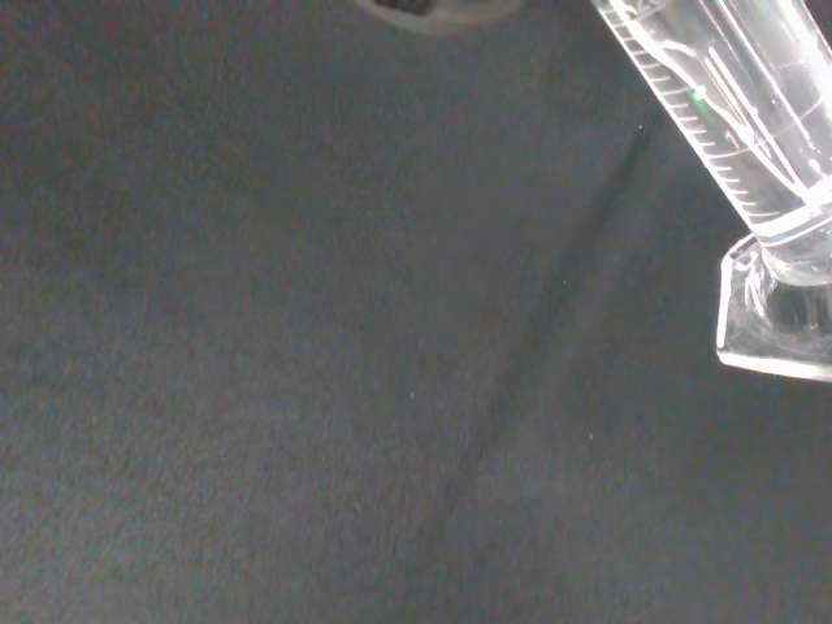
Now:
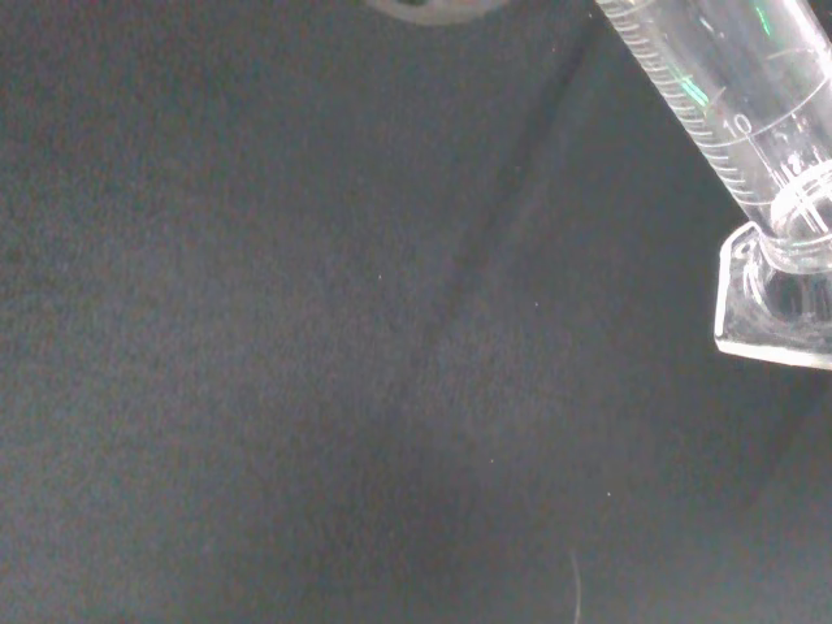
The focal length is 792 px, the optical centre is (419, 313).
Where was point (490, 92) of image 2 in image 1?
[534, 201]
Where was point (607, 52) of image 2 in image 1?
[660, 164]
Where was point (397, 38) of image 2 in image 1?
[435, 142]
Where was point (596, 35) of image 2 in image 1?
[647, 147]
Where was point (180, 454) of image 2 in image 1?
[175, 592]
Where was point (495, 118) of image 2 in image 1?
[540, 228]
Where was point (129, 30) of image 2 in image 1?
[159, 124]
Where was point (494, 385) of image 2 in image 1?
[543, 530]
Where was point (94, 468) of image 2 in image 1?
[77, 603]
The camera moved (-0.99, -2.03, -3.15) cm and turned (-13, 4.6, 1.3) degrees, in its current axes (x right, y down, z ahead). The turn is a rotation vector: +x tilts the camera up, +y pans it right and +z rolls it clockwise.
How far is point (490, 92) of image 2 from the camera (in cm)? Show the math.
Same point in image 1: (534, 201)
Lens distortion: small
Corrected for the turn = (534, 201) rotated by (13, -4.6, -1.3) degrees = (470, 8)
Shift in y = 8 - 92 = -84 px
Pixels from centre = 8 - 313 = -305 px
Depth = (focal length * move down - pixels from centre * move ahead) / shift = (792 * (-2.03) - (-305) * (-3.15)) / (-84) = (-1607.76 - 960.75) / (-84) = -2568.51 / (-84) = 30.6 cm
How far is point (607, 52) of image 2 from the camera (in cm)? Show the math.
Same point in image 1: (660, 164)
Lens distortion: small
Corrected for the turn = (660, 164) rotated by (13, -4.6, -1.3) degrees = (601, -34)
Shift in y = -34 - 52 = -86 px
Pixels from centre = -34 - 313 = -347 px
Depth = (focal length * move down - pixels from centre * move ahead) / shift = (792 * (-2.03) - (-347) * (-3.15)) / (-86) = (-1607.76 - 1093.05) / (-86) = -2700.81 / (-86) = 31.4 cm
